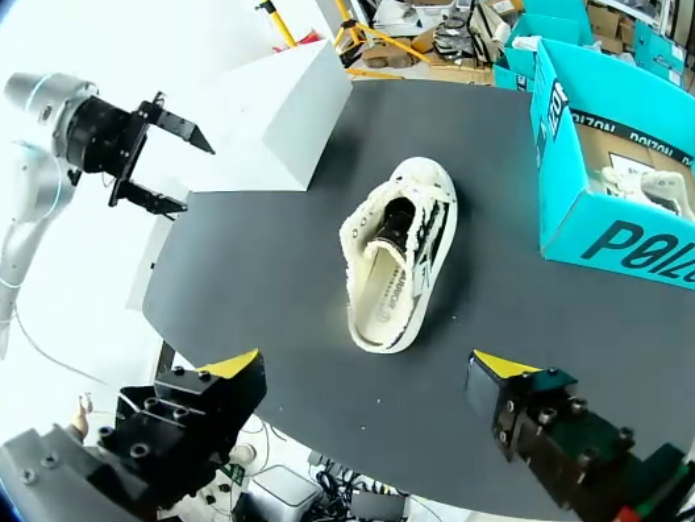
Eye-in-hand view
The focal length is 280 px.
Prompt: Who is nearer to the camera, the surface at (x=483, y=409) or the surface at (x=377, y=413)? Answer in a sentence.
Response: Of the surface at (x=483, y=409) and the surface at (x=377, y=413), the camera is closer to the surface at (x=483, y=409).

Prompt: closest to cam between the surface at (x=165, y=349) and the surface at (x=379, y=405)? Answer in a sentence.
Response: Of the surface at (x=379, y=405) and the surface at (x=165, y=349), the one nearer the lens is the surface at (x=379, y=405).

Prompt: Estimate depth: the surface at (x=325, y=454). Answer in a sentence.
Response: From the viewpoint of this photo, the surface at (x=325, y=454) is 30.8 centimeters away.

